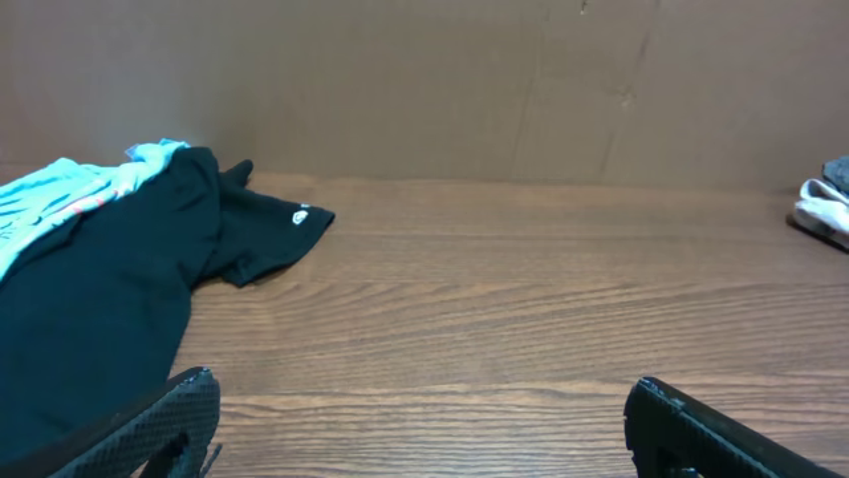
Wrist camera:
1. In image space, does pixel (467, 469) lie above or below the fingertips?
Below
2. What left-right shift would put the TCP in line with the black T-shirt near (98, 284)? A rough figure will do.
Left 24 cm
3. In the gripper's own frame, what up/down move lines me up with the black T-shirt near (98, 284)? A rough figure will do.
Down 9 cm
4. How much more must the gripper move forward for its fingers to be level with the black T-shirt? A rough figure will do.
19 cm
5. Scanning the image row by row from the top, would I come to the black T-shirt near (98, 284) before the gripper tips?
Yes
